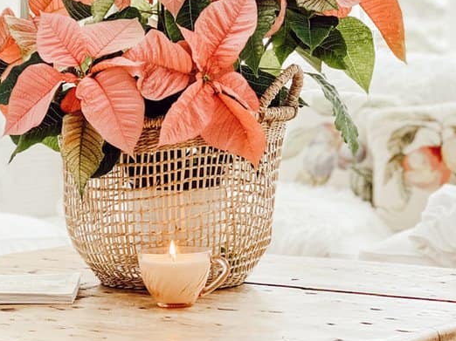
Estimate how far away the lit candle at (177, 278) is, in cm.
126.3
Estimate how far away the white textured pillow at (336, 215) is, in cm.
254.7
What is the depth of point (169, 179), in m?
1.36
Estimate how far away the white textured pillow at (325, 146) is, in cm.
284.0
